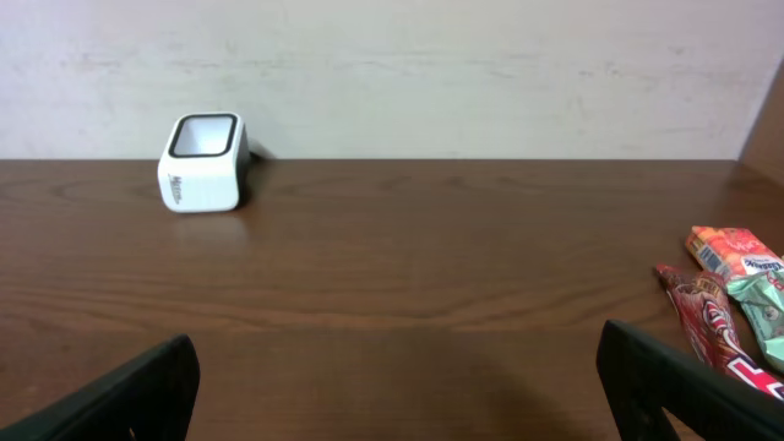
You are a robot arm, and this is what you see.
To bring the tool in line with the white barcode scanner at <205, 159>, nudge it left.
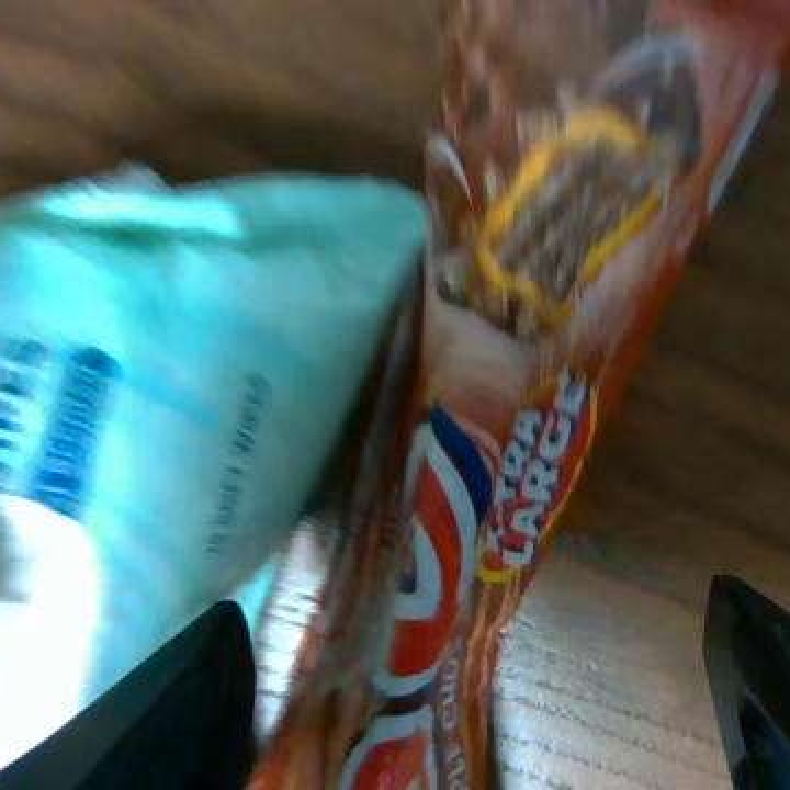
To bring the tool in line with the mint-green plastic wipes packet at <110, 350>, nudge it left.
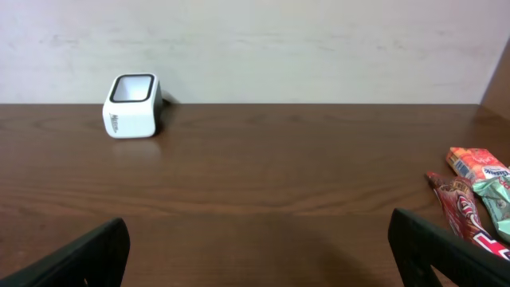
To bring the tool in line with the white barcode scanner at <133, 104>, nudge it left.
